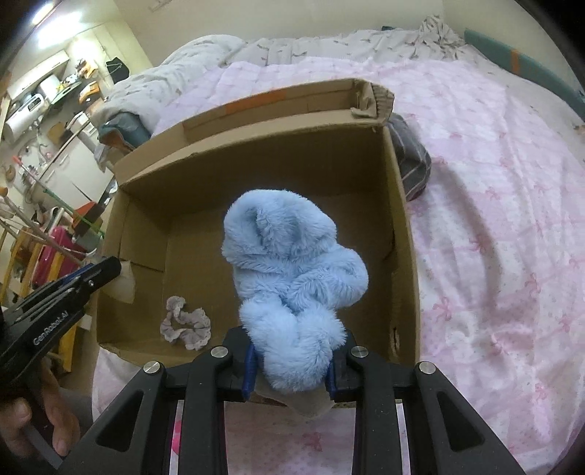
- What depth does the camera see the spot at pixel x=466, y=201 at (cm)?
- In camera coordinates, the spot at pixel x=466, y=201 has a depth of 20.7 cm.
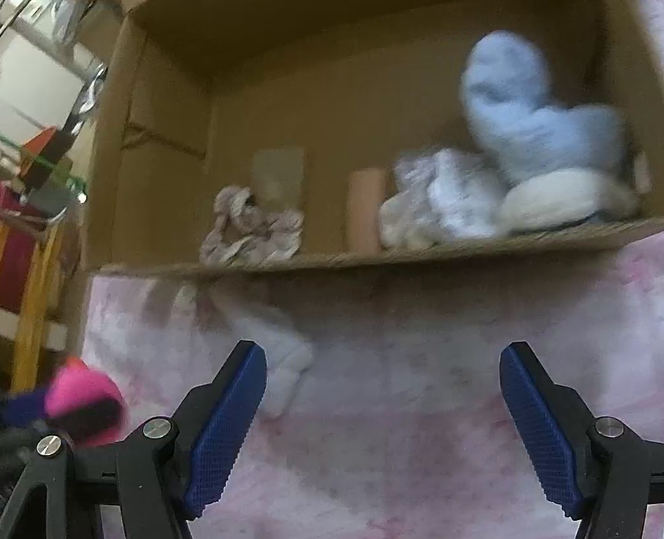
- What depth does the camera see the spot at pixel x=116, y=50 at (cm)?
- In camera coordinates, the spot at pixel x=116, y=50 has a depth of 20.9 cm.
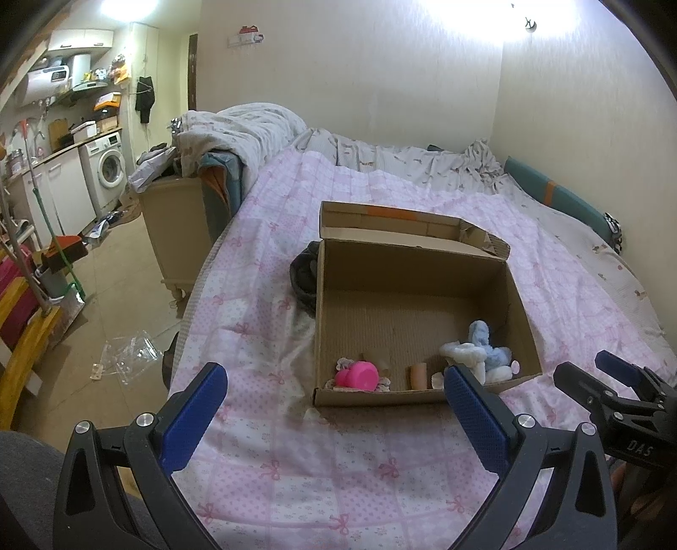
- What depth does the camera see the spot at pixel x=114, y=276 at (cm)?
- In camera coordinates, the spot at pixel x=114, y=276 has a depth of 114.5 cm.
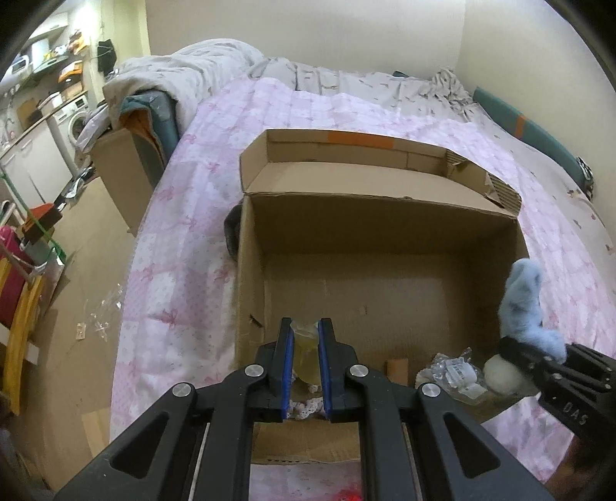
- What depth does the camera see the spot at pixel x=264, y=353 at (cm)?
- In camera coordinates, the spot at pixel x=264, y=353 has a depth of 9.4 cm.
